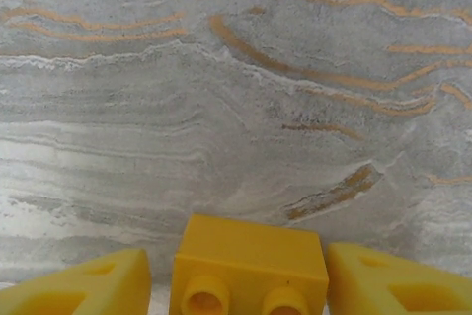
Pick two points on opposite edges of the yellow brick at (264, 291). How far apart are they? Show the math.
Real size ≈ 3.1 cm
Edge pixels: (172, 283), (325, 297)
Apparent size = √((325 − 172)² + (297 − 283)²) = 154 px
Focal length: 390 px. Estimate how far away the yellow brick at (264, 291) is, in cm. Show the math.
Depth = focal length × real size / apparent size = 390 × 3.1 / 154 = 7.9 cm
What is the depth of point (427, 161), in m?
0.09
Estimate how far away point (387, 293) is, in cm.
6.6
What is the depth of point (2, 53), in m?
0.09
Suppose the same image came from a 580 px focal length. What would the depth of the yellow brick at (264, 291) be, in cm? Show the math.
Depth = focal length × real size / apparent size = 580 × 3.1 / 154 = 11.7 cm
